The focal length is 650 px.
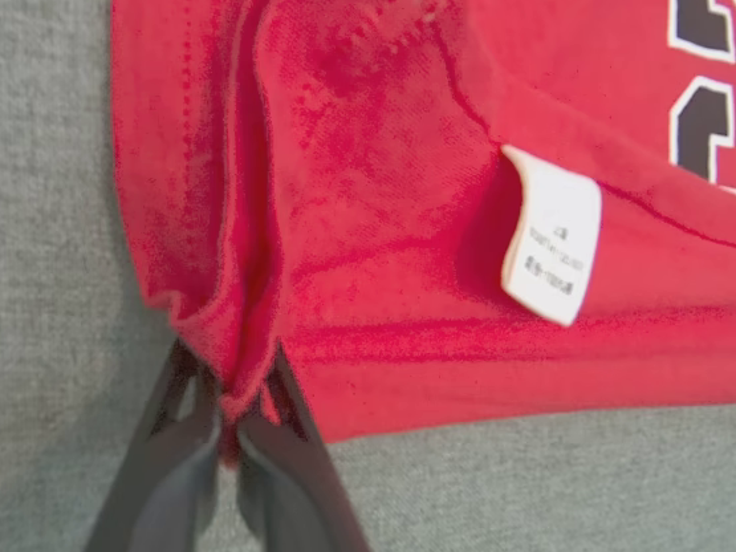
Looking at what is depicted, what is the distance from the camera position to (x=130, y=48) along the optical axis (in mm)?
98

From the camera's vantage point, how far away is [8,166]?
3.44 inches

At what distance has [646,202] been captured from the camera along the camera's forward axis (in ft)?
0.573

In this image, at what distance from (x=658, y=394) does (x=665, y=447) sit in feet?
0.057

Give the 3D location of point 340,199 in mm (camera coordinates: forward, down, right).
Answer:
(121, -14, -5)

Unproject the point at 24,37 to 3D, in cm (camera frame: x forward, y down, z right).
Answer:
(8.9, -3.6, -5.0)

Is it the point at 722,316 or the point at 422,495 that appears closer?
the point at 422,495

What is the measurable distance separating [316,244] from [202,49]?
39mm

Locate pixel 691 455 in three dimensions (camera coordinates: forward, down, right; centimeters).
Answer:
(20.4, 5.1, 8.9)

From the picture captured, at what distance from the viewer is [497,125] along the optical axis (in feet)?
0.459

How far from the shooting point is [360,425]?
130 mm

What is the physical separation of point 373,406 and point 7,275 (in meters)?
0.074

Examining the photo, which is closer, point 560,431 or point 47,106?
point 47,106

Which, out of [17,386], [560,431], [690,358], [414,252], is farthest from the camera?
[690,358]

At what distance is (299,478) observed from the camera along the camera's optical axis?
74 millimetres

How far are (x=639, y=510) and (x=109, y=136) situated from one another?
170mm

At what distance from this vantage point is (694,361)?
19.6 centimetres

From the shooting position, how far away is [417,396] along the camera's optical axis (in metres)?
0.138

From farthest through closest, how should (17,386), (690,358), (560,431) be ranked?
(690,358) → (560,431) → (17,386)

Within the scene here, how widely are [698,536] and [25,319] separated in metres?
0.206

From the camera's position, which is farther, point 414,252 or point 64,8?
point 414,252

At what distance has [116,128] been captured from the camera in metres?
0.097

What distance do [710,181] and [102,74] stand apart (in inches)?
6.45
